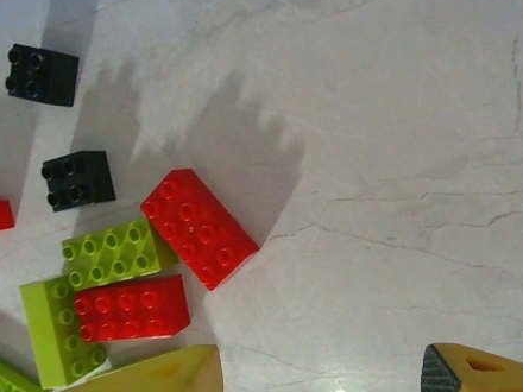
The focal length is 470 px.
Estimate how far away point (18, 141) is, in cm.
30.5
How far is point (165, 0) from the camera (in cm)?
26.8
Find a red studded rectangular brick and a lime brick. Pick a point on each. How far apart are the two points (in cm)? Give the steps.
Red studded rectangular brick: at (187, 215), depth ≈ 25.1 cm
Lime brick: at (128, 251), depth ≈ 26.7 cm
Gap in the image plane ≈ 4.3 cm
Depth gap = 26.7 - 25.1 = 1.6 cm
Total distance = √(gap in the image plane² + depth gap²) = √(4.3² + 1.6²) = 4.6 cm
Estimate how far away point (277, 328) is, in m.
0.267
